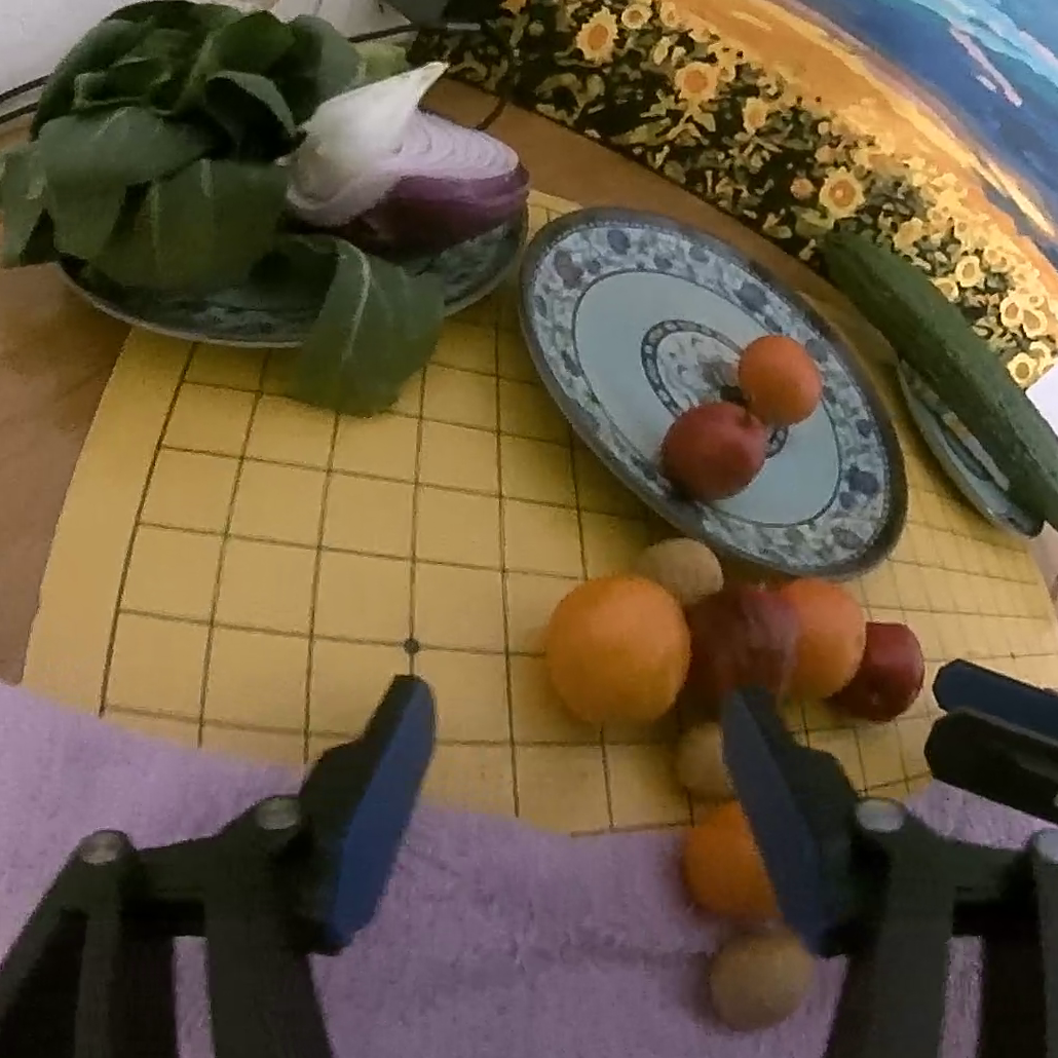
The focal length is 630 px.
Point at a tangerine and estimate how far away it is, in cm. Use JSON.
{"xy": [615, 641], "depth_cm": 13.2}
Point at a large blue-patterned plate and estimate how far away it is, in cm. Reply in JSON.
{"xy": [639, 311], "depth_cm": 23.4}
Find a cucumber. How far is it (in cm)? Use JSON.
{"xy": [878, 279], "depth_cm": 28.2}
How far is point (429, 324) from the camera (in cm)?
16.2
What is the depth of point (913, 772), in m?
0.189
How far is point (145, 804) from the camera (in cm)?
9.2
